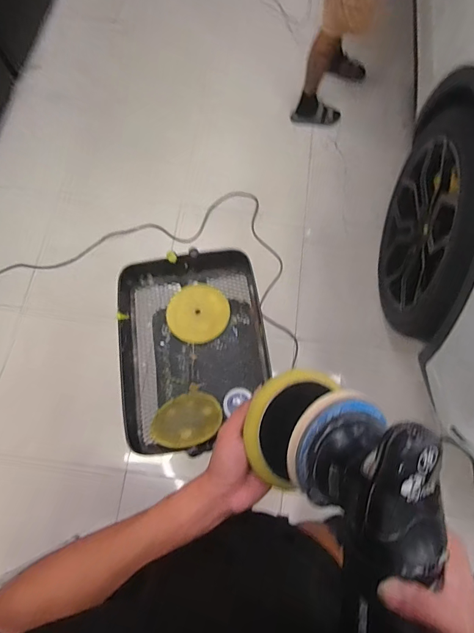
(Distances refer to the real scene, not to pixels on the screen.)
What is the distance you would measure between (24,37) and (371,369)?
2.547m

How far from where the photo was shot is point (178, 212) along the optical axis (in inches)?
72.40

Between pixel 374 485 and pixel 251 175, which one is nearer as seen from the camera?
pixel 374 485

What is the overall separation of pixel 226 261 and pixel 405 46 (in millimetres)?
1752

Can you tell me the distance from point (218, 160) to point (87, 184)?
664 mm

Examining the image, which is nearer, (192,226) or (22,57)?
(192,226)

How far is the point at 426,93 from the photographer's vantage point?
1.443 meters

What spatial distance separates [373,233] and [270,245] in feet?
1.593

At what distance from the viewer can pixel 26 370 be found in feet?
5.401

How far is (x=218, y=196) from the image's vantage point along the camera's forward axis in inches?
72.79

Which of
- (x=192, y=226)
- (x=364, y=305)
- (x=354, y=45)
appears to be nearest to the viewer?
(x=364, y=305)

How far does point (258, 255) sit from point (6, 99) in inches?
64.07

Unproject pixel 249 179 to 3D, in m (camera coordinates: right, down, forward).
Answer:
(0.066, -0.682, 1.877)

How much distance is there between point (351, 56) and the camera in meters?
2.089

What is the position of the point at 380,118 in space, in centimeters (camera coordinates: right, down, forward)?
(82.0, -112.6, 211.5)

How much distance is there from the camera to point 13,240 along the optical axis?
184.8 cm

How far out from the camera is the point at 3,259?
72.14 inches

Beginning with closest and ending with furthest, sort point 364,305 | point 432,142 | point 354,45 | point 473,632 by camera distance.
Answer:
point 473,632, point 432,142, point 364,305, point 354,45

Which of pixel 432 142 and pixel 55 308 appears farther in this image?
pixel 55 308

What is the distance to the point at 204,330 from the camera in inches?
33.86

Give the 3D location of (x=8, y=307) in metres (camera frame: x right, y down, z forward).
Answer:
(-1.047, -0.040, 1.754)

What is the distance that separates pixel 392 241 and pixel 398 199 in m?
0.177

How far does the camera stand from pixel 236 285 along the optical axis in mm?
934
